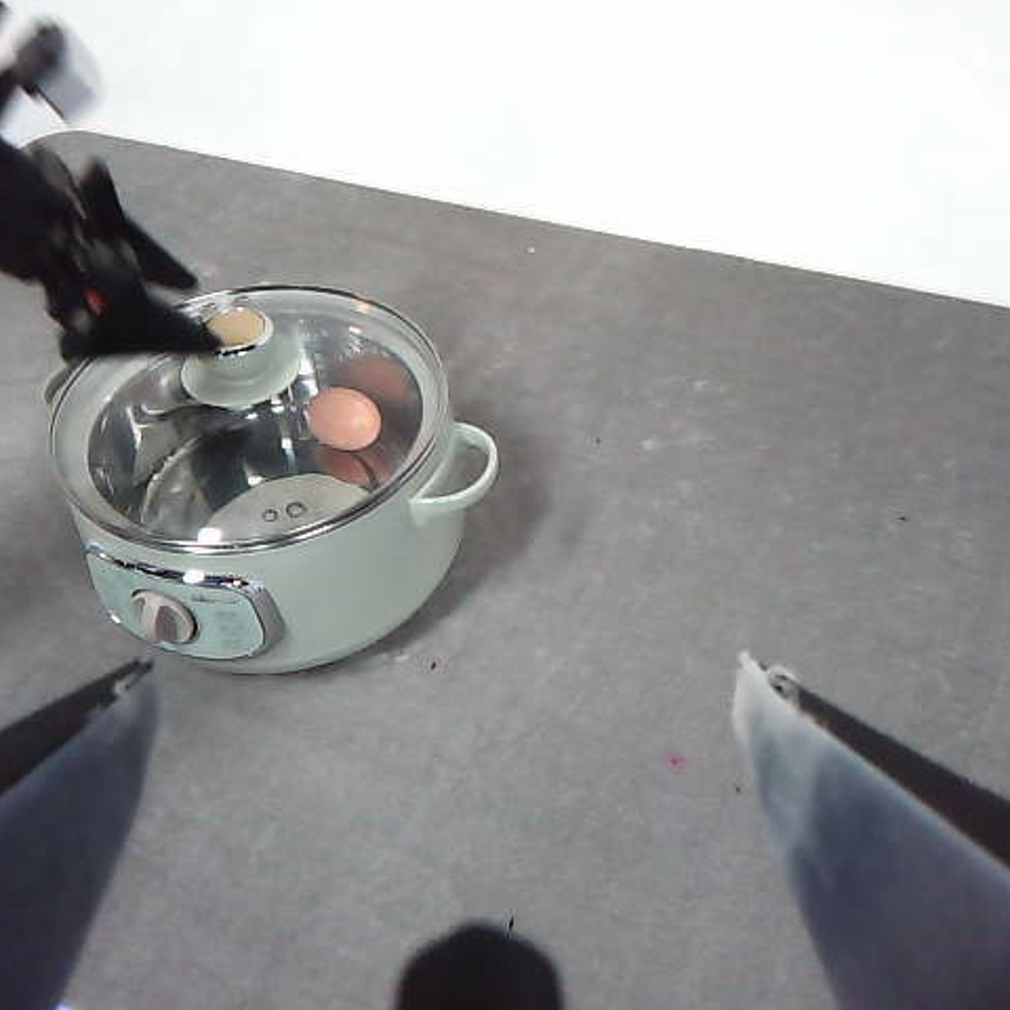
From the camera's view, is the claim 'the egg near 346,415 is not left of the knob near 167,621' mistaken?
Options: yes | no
no
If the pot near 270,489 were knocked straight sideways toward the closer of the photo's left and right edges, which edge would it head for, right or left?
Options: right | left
left
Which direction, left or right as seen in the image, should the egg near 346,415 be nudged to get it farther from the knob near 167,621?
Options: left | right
right
